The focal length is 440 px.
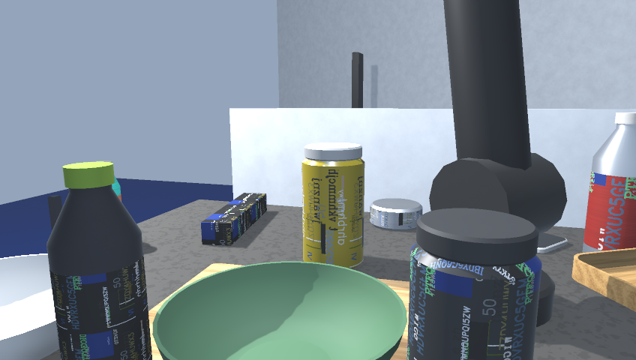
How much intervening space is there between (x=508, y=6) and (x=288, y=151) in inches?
26.41

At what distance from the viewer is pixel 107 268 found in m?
0.281

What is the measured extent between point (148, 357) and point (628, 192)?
55.1 cm

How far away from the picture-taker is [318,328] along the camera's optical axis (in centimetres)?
38.4

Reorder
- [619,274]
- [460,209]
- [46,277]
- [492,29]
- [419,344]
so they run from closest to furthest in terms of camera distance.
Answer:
1. [419,344]
2. [460,209]
3. [492,29]
4. [46,277]
5. [619,274]

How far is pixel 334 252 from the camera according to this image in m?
0.516

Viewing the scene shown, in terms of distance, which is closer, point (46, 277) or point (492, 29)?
point (492, 29)

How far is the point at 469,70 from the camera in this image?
396 millimetres

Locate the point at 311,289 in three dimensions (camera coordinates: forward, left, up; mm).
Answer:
(409, 6, -102)

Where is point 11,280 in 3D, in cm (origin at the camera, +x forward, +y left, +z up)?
(43.8, 30.6, -10.1)

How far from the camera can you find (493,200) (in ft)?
1.229

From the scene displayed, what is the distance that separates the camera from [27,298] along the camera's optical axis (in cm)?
43.1

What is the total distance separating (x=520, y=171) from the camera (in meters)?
0.390

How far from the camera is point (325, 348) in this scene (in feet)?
1.184

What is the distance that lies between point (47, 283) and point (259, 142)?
62.9cm

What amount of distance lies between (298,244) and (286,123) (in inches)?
17.03

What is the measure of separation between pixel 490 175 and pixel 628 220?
0.935ft

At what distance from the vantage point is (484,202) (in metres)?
0.382

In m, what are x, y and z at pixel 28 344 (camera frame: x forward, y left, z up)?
(0.305, 0.201, -0.115)

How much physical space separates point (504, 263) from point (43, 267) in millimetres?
440

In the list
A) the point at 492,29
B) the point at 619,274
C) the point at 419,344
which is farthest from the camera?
the point at 619,274

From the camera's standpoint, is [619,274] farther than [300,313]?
Yes
